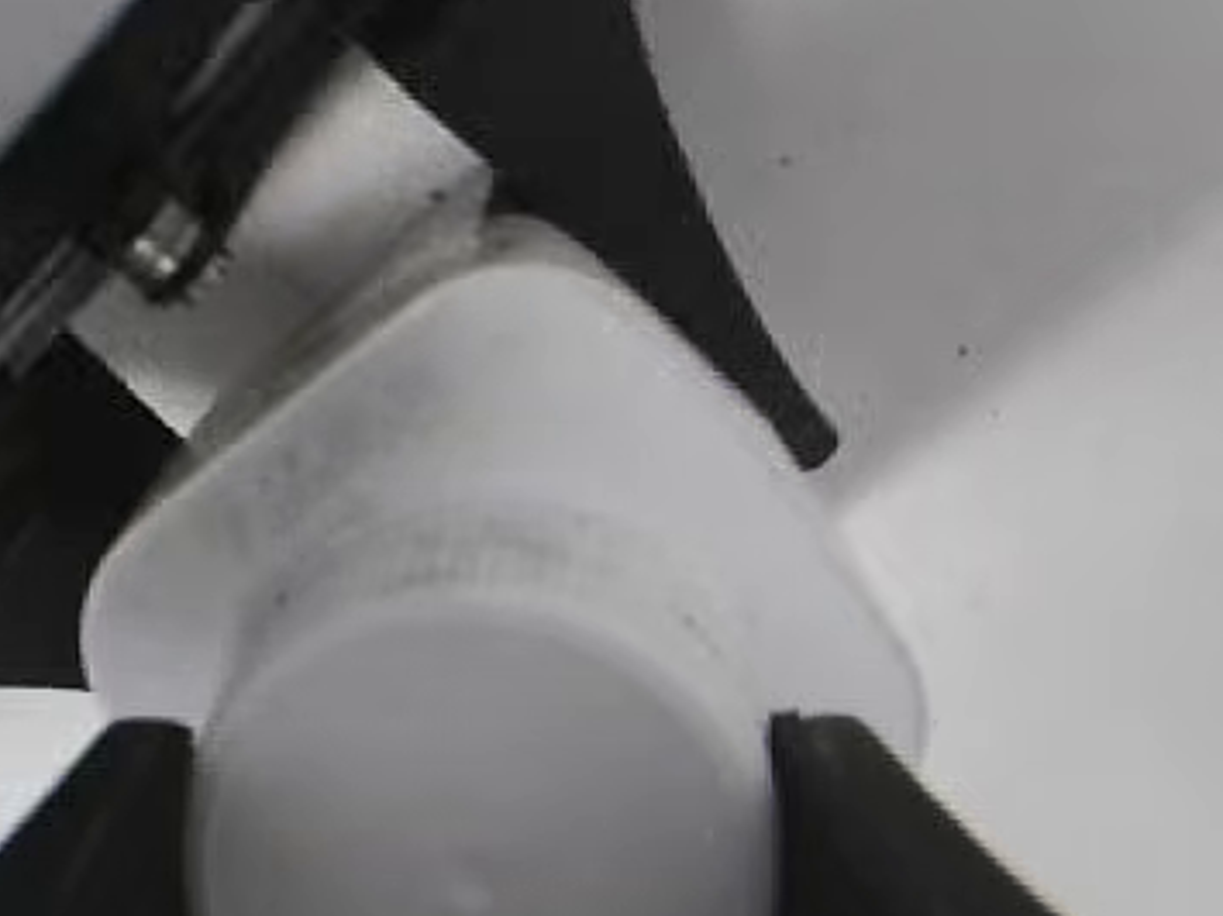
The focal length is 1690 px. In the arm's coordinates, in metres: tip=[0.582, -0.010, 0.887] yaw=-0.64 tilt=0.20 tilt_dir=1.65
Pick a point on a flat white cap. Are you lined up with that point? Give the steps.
Flat white cap: at (477, 903)
Going straight down, the gripper lands at: (485, 847)
Offset right in the image: about 0.001 m
Offset up in the image: about 0.004 m
Image right, in the arm's axes = (cos(yaw), sin(yaw)) = (cos(-0.64), sin(-0.64)) = (0.802, -0.597)
Image up, in the arm's axes = (-sin(yaw), cos(yaw)) = (0.597, 0.802)
Move = offset right * image right + offset up * image up = 0.001 * (0.802, -0.597) + 0.004 * (0.597, 0.802) = (0.003, 0.003) m
Target = tip + move = (0.582, -0.010) + (0.003, 0.003) = (0.585, -0.007) m
Length of the move = sqrt(0.003^2 + 0.003^2) = 0.004 m
Lined up (within 0.02 m)? 0.004 < 0.02, so yes
